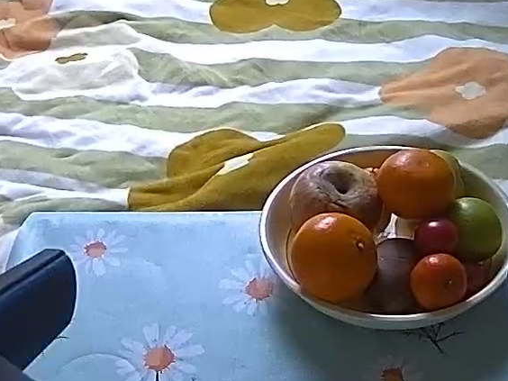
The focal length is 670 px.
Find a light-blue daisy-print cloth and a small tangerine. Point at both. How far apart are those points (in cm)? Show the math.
Light-blue daisy-print cloth: pixel (192, 342), depth ≈ 45.2 cm
Small tangerine: pixel (437, 278), depth ≈ 42.9 cm
Offset across the image ≈ 17.5 cm
Depth offset = 45.2 - 42.9 = 2.3 cm
Distance = √(offset across the image² + depth offset²) = √(17.5² + 2.3²) = 17.7 cm
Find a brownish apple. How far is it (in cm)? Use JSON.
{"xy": [331, 191], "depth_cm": 48.8}
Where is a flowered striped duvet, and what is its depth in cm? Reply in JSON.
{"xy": [121, 72], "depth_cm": 116.0}
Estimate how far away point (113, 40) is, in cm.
124.5
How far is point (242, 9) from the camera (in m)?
1.330
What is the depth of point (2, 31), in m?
1.320
